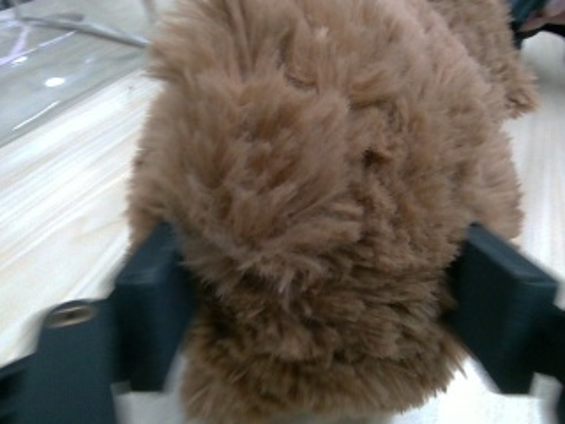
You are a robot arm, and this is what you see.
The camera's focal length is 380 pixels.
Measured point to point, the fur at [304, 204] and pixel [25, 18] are 0.492 metres apart.
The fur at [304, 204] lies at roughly 0.075 metres from the camera.
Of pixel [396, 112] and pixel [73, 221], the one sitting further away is pixel [73, 221].
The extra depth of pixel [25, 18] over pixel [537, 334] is 0.347 metres.
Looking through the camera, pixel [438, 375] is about 0.090 metres away.
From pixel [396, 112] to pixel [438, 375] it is 0.062 metres.
